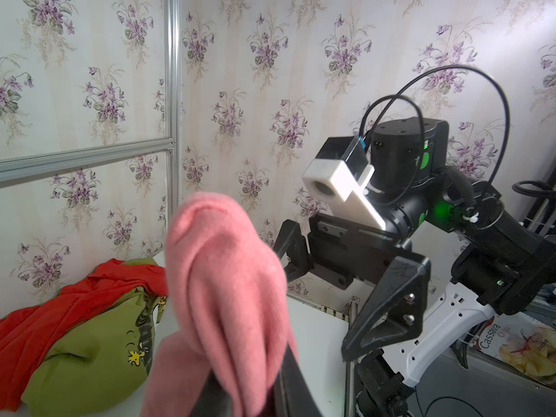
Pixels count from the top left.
[request] What's the camera depth reading for the point at (264, 393)? I need it in cm. Digits only.
[reply] 6.2
[request] Tell me the distance from the viewpoint to the point at (11, 48). I need it in cm. Digits only.
[reply] 40.1
[request] Could you tell me how far apart the point at (427, 389) and the point at (260, 69) really are? I need it in cm. Digits only.
[reply] 91.0
[request] What is the depth value of the point at (383, 228)? I need it in cm. Digits only.
[reply] 22.8
[request] i need the depth for the point at (260, 69)
I need it in cm. Digits only.
[reply] 69.3
